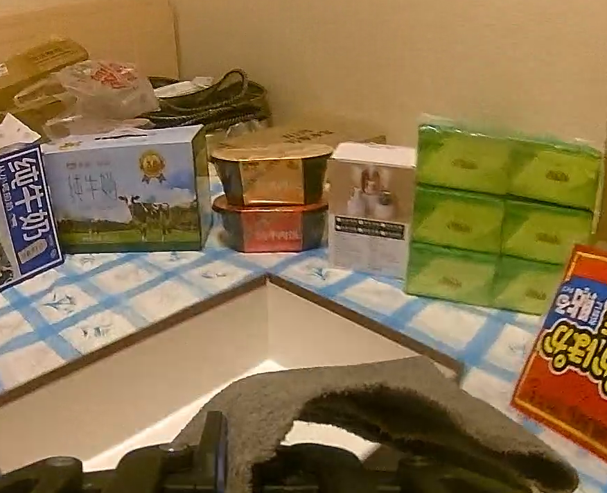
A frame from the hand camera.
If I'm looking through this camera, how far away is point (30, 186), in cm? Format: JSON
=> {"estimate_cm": 78.8}
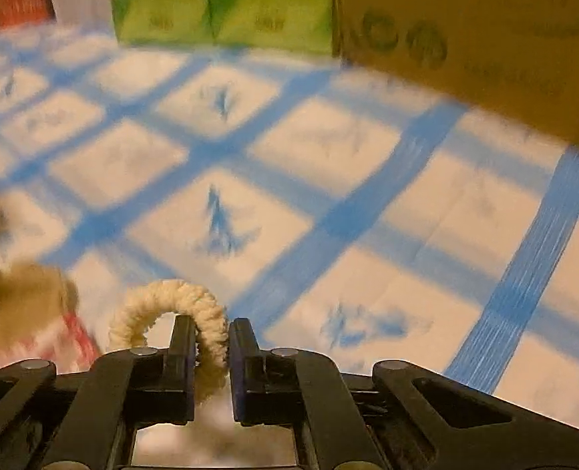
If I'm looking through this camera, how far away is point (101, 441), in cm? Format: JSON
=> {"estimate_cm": 6.2}
